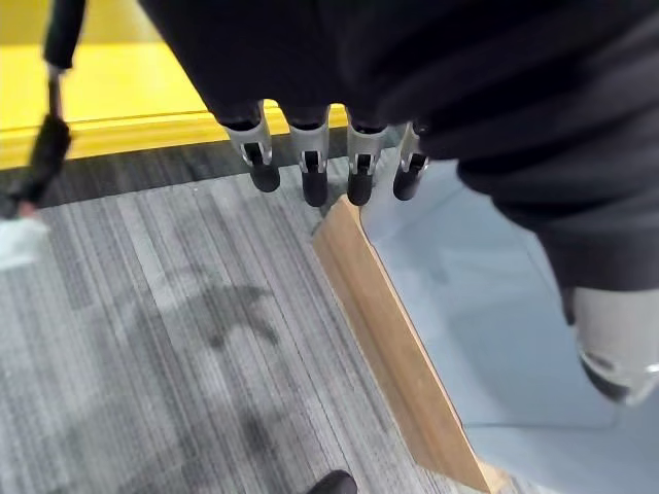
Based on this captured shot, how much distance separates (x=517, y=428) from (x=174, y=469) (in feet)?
1.681

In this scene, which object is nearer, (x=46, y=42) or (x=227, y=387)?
(x=46, y=42)

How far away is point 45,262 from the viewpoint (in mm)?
551

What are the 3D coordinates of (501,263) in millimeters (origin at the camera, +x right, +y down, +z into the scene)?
(194, -3, 375)

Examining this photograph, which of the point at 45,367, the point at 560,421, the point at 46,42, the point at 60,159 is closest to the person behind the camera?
the point at 46,42

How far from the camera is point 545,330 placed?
1.161 ft

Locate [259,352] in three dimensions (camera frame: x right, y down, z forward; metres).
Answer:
(-0.146, 0.166, 0.615)

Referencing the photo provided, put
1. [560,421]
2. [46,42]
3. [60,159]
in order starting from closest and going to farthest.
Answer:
[46,42] → [60,159] → [560,421]

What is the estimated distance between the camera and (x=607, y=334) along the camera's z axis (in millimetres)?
96

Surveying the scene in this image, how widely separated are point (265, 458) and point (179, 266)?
384 mm

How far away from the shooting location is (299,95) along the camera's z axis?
0.079 meters

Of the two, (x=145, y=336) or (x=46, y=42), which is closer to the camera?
(x=46, y=42)

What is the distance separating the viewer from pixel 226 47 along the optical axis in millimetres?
69

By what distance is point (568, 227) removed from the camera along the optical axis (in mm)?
80

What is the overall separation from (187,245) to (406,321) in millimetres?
444

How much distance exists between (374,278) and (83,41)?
0.581 m

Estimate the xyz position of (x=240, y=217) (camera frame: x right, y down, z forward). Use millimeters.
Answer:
(-207, -105, 694)

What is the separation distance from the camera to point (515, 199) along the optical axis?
0.079m

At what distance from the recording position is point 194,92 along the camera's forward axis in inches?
20.21

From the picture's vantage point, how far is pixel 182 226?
64.6 cm

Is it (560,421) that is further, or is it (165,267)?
(165,267)

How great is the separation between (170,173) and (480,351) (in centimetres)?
66.6

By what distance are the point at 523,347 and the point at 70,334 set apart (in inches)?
26.73
